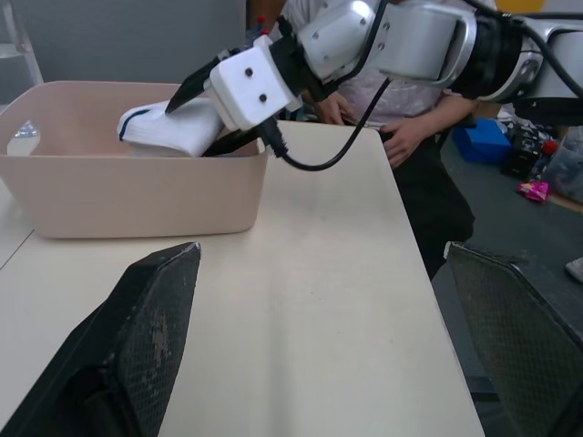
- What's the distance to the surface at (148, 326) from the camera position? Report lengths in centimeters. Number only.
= 6
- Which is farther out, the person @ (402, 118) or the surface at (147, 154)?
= person @ (402, 118)
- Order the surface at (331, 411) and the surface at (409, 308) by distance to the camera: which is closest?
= surface at (331, 411)
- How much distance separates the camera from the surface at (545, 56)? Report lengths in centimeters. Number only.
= 25
